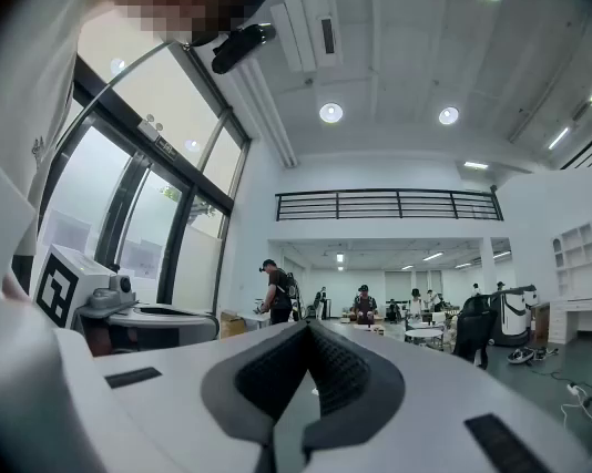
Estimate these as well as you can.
distance pixel (381,288) and pixel (221,93)
(in meters) Round it.
=> roughly 8.5 meters
distance pixel (306,146) and pixel (316,195)
(in meters) Round it.
=> roughly 1.7 meters
distance pixel (447,206) and pixel (255,258)
(in meters) Round it.
=> roughly 4.8 meters
Estimate depth: pixel (255,258). (in meters) Round it.
=> roughly 3.4 meters
distance camera pixel (221,93)
(in meters) Round it.
=> roughly 2.6 meters
Pixel (306,146) is how far from the camera, in meters? Round it.
=> roughly 4.6 meters
